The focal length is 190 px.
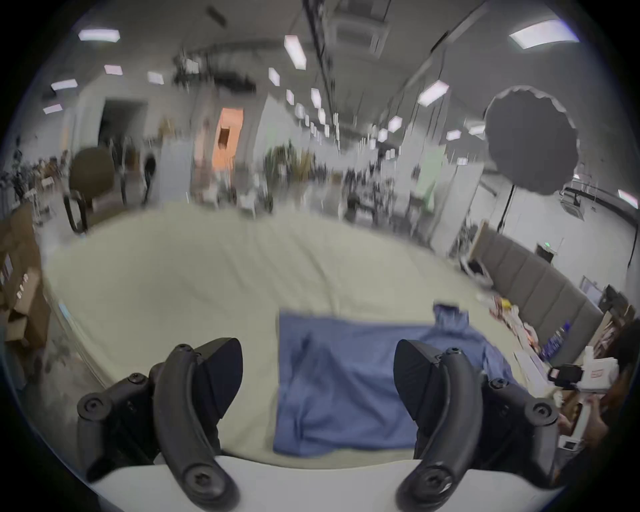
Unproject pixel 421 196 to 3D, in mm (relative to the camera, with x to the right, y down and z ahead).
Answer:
(2251, -1327, 3669)

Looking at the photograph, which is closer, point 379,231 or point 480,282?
point 480,282

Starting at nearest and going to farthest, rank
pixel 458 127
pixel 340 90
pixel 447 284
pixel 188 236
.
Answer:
pixel 188 236 → pixel 447 284 → pixel 458 127 → pixel 340 90

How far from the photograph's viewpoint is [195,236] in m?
0.54

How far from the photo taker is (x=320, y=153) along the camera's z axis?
6.74 metres

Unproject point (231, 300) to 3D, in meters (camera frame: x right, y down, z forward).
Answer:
(-0.185, 0.093, 0.364)

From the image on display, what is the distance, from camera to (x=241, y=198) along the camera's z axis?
3.381 ft

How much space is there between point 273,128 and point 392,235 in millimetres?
6127

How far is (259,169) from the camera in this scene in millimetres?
6613

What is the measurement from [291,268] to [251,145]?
726.3cm

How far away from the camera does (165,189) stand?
176.1 centimetres

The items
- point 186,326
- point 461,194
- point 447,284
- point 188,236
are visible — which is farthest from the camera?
point 461,194

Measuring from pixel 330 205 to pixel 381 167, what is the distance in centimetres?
154.5

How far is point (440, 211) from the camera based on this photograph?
3297mm

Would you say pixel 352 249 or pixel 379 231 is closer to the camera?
pixel 352 249

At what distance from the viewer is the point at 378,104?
5.66m

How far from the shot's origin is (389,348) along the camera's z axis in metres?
0.36

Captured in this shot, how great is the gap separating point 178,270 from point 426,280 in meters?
0.90

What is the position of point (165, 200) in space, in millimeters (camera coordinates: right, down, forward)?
(-1978, -720, 1820)

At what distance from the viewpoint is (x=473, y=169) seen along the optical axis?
222.8 cm

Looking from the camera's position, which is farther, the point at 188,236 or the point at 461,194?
the point at 461,194

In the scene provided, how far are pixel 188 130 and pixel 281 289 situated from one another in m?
8.20

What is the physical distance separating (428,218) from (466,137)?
504.2cm
